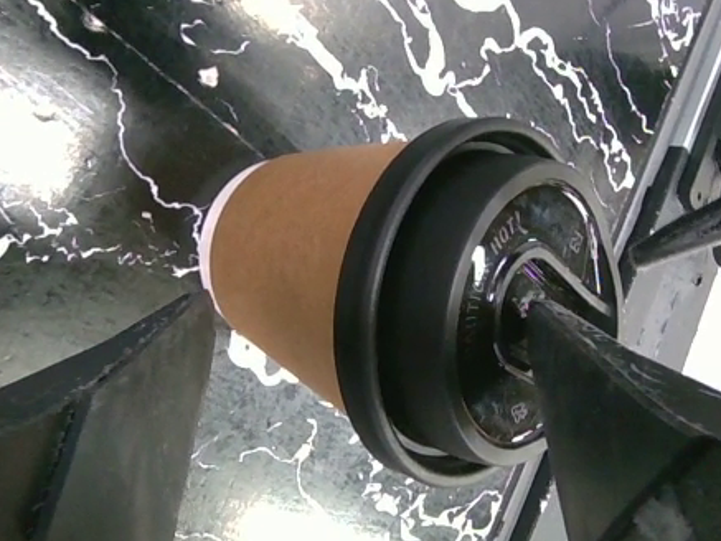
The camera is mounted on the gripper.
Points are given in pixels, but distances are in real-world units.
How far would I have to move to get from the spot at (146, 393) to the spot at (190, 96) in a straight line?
Roughly 11.4 cm.
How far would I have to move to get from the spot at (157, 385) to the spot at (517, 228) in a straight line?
Roughly 7.8 cm.
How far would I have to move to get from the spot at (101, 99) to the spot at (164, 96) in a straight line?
Roughly 1.8 cm.
